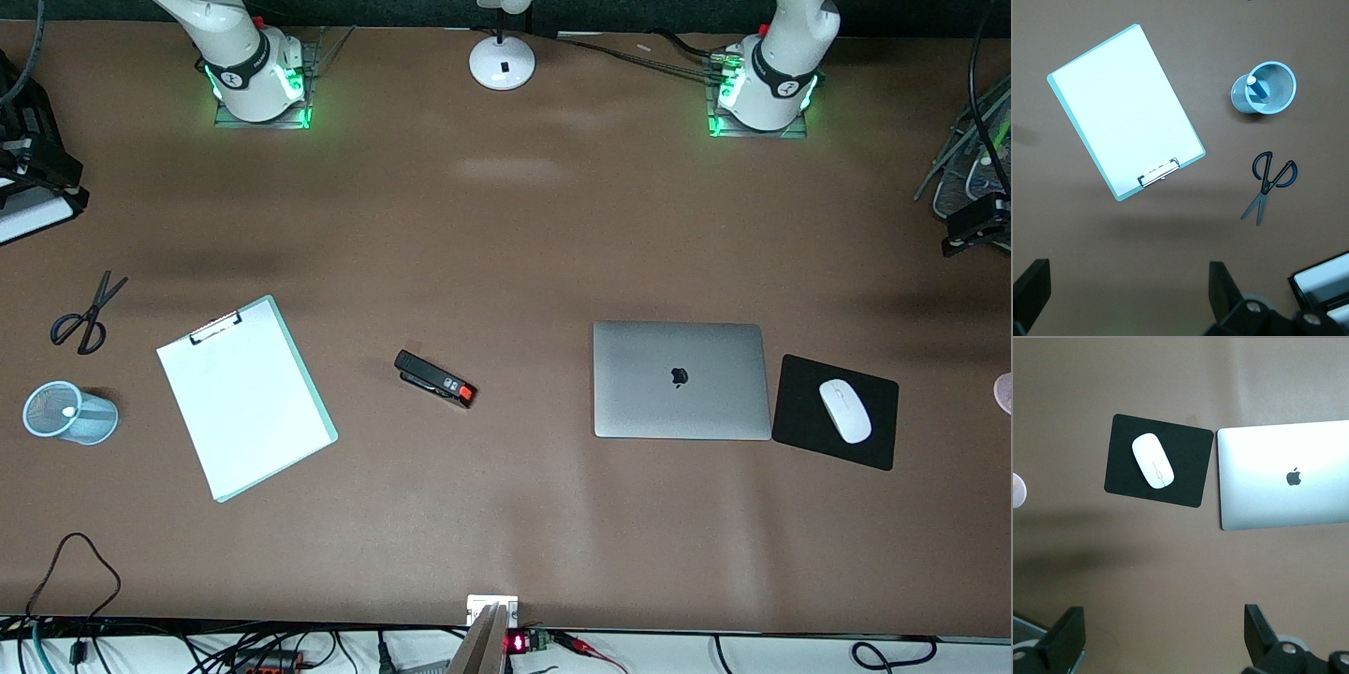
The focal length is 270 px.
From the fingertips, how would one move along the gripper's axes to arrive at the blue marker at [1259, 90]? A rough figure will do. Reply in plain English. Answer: To get to the blue marker at [1259, 90]: 8 inches to the right, 6 inches up and 14 inches forward.
